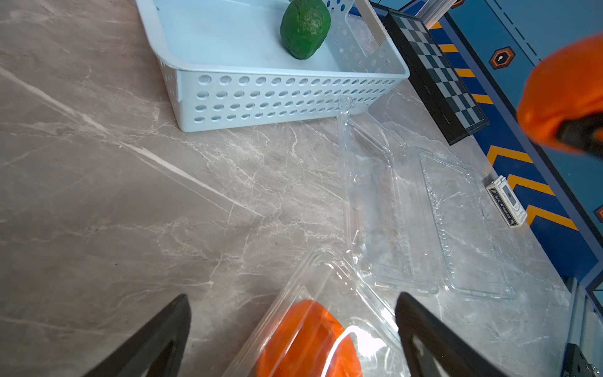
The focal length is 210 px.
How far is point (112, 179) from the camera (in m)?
0.162
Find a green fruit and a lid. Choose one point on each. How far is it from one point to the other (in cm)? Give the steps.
Green fruit: pixel (306, 19), depth ~ 28.7 cm
Lid: pixel (325, 331), depth ~ 14.4 cm
Gap in the image plane ~ 30.5 cm
Depth gap = 28.7 - 14.4 = 14.3 cm
Straight-line distance = sqrt(gap in the image plane**2 + depth gap**2) = sqrt(30.5**2 + 14.3**2) = 33.7 cm
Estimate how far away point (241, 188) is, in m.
0.207
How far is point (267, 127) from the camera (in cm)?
24.7
